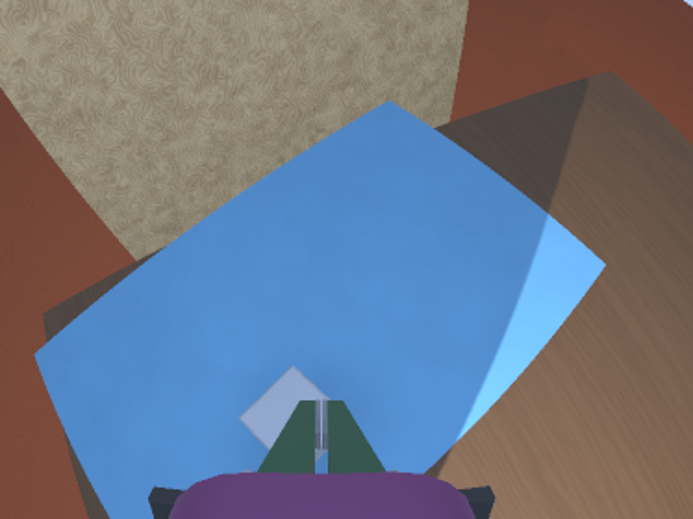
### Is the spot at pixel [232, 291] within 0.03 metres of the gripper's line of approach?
No.

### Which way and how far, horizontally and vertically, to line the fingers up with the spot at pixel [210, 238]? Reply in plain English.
Move 0.093 metres to the left and 0.041 metres up.

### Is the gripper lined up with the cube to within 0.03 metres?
No.

